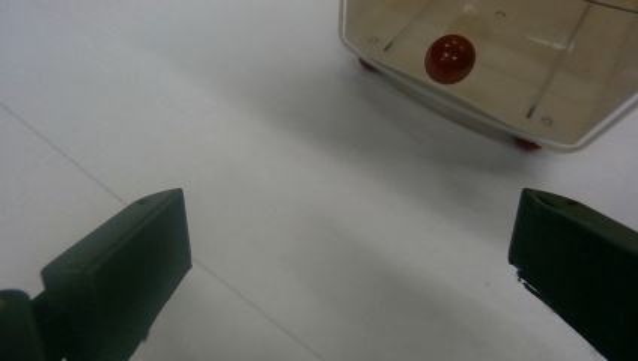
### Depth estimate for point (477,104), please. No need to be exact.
About 6 inches.

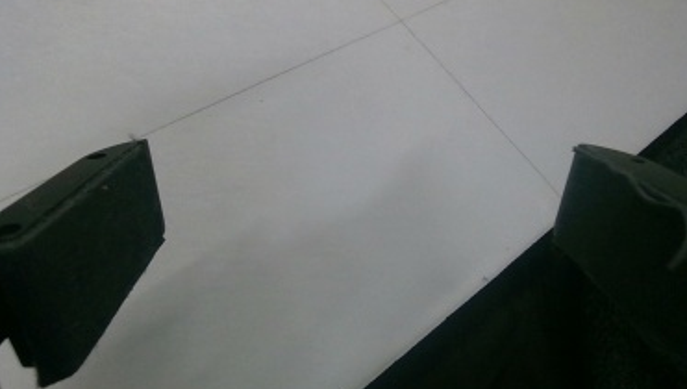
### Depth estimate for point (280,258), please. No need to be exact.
About 5 inches.

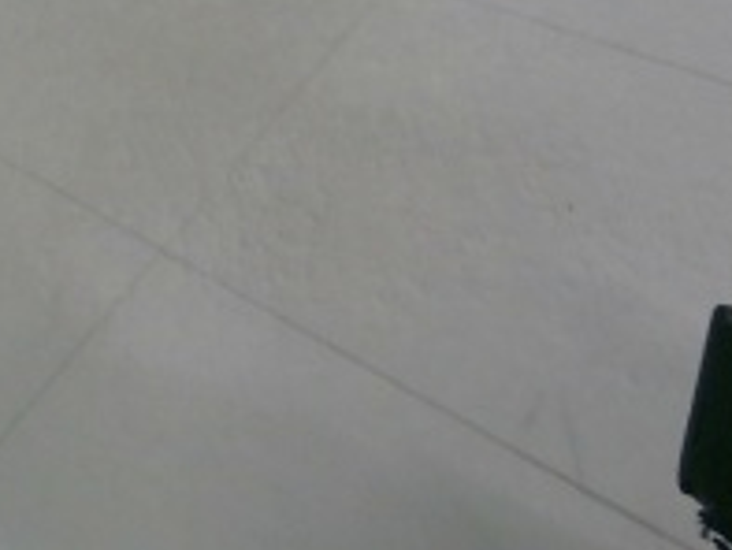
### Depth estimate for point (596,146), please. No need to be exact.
About 7 inches.

